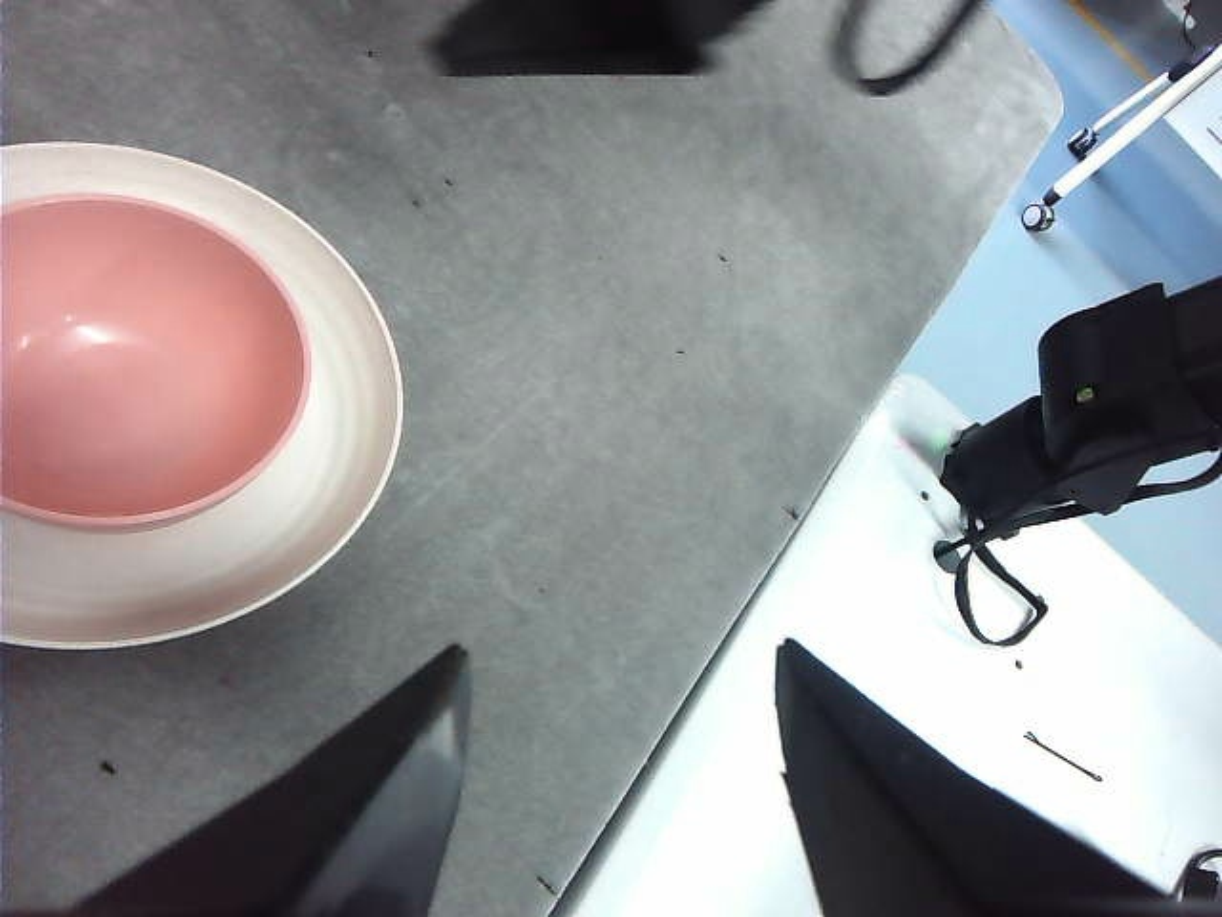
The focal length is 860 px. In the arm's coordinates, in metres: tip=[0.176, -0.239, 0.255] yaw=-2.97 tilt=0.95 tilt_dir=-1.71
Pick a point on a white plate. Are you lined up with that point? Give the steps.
White plate: pixel (298, 497)
Spot straight below the gripper: (371, 852)
Error right in the picture ≈ -0.049 m
Error up in the picture ≈ 0.099 m
Picture right, in the arm's axes = (cos(yaw), sin(yaw)) = (cos(-2.97), sin(-2.97)) = (-0.985, -0.171)
Picture up, in the arm's axes = (-sin(yaw), cos(yaw)) = (0.171, -0.985)
Move = error right × picture right + error up × picture up = -0.049 × (-0.985, -0.171) + 0.099 × (0.171, -0.985) = (0.065, -0.089) m
Goal = tip + move = (0.176, -0.239) + (0.065, -0.089) = (0.241, -0.328) m
Distance to move = √(0.065² + (-0.089)²) = 0.110 m
Lined up (within 0.02 m)? 0.110 ≥ 0.02, so no
